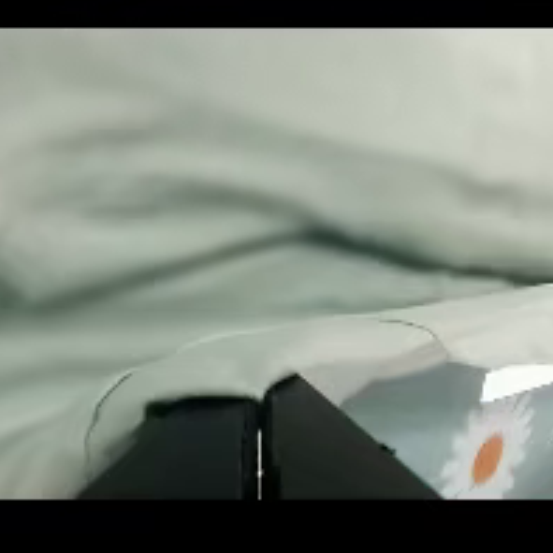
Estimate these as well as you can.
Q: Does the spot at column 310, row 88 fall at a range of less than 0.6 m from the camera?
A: yes
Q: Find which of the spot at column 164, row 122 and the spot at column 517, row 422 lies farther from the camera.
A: the spot at column 517, row 422
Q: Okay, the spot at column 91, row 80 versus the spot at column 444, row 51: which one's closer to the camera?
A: the spot at column 91, row 80
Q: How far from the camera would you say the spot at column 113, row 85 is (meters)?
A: 0.233 m
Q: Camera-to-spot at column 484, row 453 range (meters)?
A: 0.499 m
